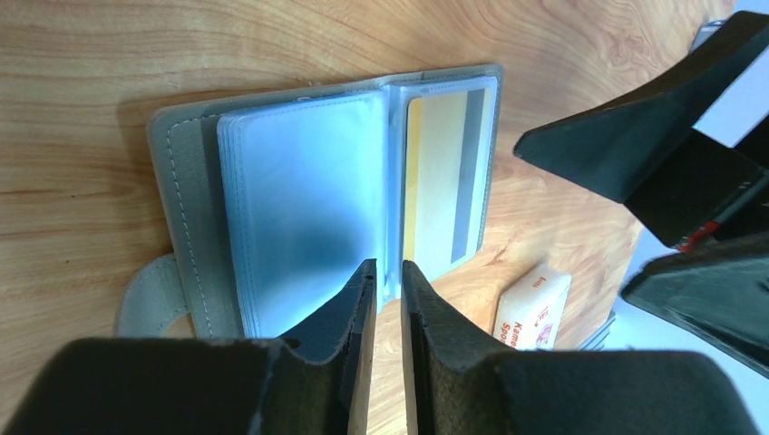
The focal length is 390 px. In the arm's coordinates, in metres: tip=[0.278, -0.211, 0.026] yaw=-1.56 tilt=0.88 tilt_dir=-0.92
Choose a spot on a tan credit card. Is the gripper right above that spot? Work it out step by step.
Tan credit card: pixel (450, 117)
Going straight down, the gripper lands at: (351, 247)
Gap right in the picture ~ 0.042 m
Gap up in the picture ~ 0.052 m
Picture right, in the arm's axes = (cos(yaw), sin(yaw)) = (cos(-1.56), sin(-1.56)) = (0.011, -1.000)
Picture up, in the arm's axes = (-sin(yaw), cos(yaw)) = (1.000, 0.011)
Move = gap right * picture right + gap up * picture up = 0.042 * (0.011, -1.000) + 0.052 * (1.000, 0.011) = (0.052, -0.041) m
Goal = tip + move = (0.278, -0.211) + (0.052, -0.041) = (0.330, -0.252) m
Distance to move = sqrt(0.052**2 + (-0.041)**2) = 0.066 m
Lined up (within 0.02 m)? 0.066 >= 0.02, so no
